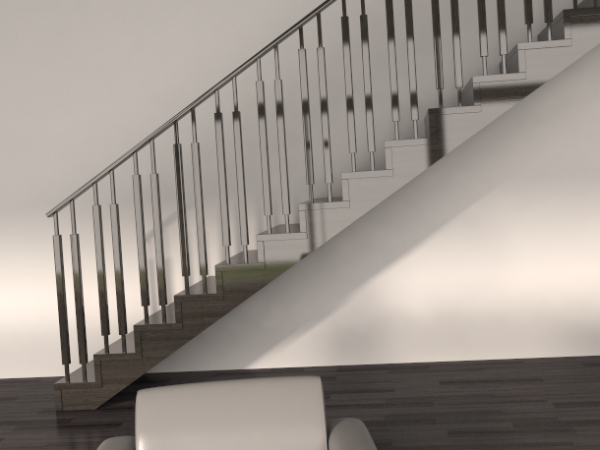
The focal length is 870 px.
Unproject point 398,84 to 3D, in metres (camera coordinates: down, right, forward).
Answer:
(-1.02, 0.71, 6.24)

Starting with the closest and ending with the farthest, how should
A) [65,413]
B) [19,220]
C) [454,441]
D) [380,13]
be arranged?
[454,441], [65,413], [380,13], [19,220]

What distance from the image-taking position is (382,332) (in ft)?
20.9

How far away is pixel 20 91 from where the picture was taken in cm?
658

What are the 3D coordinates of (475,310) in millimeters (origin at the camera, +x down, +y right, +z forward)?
(619, 1265, 6278)

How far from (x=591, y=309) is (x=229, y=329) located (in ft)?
8.60

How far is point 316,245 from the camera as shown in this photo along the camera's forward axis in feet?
17.7

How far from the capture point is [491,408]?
5.05m

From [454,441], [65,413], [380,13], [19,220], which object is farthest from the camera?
[19,220]

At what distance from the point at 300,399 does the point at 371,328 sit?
343cm

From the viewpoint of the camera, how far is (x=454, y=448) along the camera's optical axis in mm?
4379

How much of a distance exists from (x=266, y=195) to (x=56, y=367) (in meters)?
2.44

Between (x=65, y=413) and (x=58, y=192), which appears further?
(x=58, y=192)

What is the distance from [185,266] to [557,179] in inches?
106

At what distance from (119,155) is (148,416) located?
3841 millimetres

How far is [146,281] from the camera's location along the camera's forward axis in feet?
18.2

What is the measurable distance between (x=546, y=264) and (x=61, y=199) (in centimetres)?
361

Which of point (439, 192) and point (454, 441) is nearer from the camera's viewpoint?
point (454, 441)

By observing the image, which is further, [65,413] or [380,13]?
[380,13]

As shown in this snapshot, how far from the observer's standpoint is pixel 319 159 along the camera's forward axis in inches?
250

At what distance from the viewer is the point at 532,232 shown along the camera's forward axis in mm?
6195

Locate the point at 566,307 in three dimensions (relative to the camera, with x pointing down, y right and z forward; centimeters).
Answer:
(58, 190, 620)

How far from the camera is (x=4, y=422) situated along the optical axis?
214 inches
